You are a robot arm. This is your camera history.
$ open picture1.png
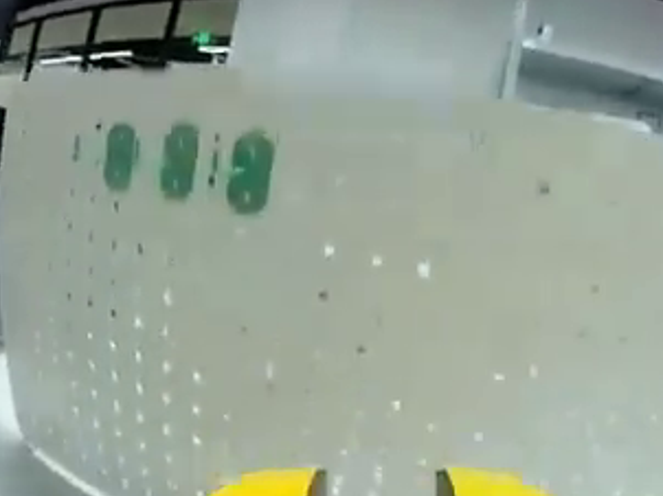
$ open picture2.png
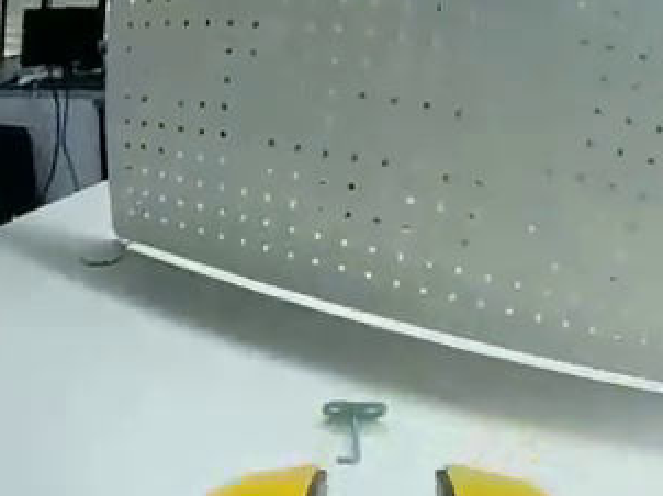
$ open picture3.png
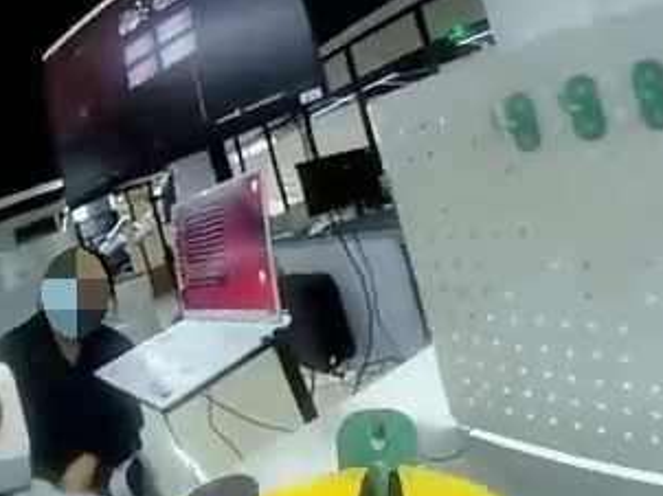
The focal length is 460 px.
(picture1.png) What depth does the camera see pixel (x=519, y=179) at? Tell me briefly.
The scene depth at pixel (x=519, y=179) is 21.0 cm.
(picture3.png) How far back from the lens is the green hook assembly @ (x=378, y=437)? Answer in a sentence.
The distance from the camera to the green hook assembly @ (x=378, y=437) is 13.0 cm.
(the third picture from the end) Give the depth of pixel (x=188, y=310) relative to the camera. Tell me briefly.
Pixel (x=188, y=310) has a depth from the camera of 28.2 cm.
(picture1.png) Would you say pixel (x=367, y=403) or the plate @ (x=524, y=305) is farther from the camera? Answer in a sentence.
Looking at pixel (x=367, y=403) and the plate @ (x=524, y=305), the one further back is pixel (x=367, y=403).
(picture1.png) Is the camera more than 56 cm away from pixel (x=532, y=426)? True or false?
False
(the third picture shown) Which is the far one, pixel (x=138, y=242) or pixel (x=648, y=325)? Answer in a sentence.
Looking at pixel (x=138, y=242) and pixel (x=648, y=325), the one further back is pixel (x=138, y=242).
